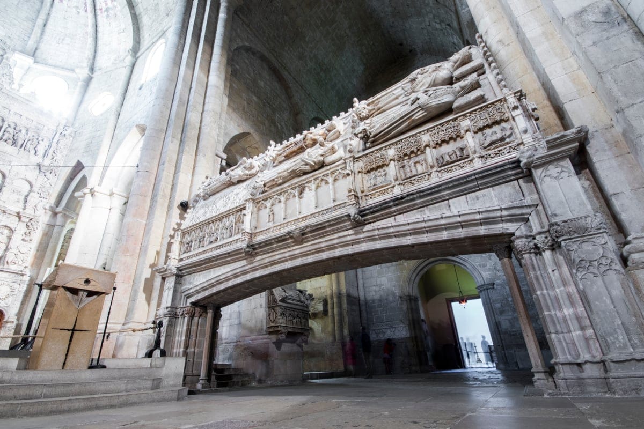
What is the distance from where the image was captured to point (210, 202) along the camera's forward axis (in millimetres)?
9008

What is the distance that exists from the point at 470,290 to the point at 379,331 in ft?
20.0

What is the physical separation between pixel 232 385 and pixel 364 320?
6.40m

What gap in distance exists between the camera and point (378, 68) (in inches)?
766

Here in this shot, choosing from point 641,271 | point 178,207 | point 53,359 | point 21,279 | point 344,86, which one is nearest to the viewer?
point 641,271

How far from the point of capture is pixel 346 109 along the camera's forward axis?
1948 centimetres

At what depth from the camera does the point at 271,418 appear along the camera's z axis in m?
2.53

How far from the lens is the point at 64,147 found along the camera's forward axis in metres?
16.8

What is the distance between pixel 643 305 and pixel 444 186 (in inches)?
97.7

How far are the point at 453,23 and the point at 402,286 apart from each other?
41.2 ft

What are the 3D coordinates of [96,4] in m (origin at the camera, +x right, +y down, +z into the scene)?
(-14.36, -13.40, 19.48)

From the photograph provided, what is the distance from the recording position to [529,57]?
5.56 m

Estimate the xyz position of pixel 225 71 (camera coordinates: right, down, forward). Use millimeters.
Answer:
(-3961, -5848, 12523)

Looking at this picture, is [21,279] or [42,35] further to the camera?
[42,35]

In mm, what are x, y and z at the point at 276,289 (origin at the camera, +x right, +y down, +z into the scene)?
(-1249, 2052, 8336)

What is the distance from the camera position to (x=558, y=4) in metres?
4.65

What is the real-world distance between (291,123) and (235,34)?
15.8 feet

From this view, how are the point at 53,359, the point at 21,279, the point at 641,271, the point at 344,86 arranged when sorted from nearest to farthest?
the point at 641,271 < the point at 53,359 < the point at 21,279 < the point at 344,86

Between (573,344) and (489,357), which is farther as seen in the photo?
(489,357)

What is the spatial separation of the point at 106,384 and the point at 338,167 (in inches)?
201

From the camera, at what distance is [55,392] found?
3.66 metres

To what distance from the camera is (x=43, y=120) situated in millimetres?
16984

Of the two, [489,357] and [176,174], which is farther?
[489,357]
